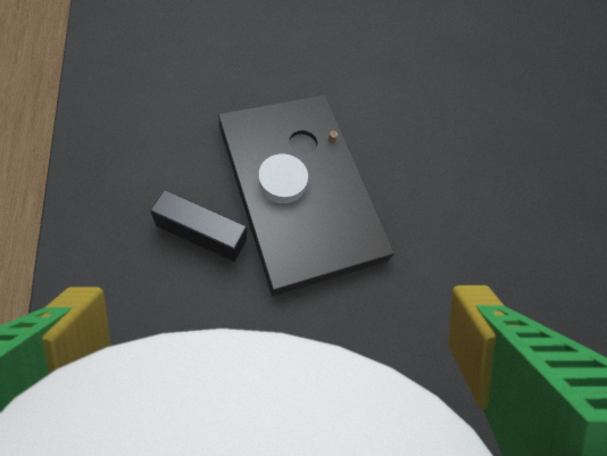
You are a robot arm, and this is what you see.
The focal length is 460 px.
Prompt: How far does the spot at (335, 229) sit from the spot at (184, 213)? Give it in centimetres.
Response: 10.6 centimeters

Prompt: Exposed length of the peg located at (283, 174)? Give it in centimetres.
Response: 1.1 centimeters

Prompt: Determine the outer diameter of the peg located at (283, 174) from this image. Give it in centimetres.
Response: 3.6 centimeters

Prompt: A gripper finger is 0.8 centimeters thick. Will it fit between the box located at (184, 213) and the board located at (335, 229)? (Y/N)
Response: N

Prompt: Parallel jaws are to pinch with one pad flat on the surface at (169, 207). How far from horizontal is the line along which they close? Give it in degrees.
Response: 90 degrees

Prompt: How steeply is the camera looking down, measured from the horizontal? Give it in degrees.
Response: 65 degrees

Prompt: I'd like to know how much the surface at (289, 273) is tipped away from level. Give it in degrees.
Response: 0 degrees

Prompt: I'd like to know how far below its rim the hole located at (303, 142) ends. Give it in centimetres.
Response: 0.6 centimeters

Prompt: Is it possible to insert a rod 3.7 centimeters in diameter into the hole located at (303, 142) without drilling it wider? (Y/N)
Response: N

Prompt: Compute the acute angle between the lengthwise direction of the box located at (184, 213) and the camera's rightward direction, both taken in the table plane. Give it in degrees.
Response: 23 degrees

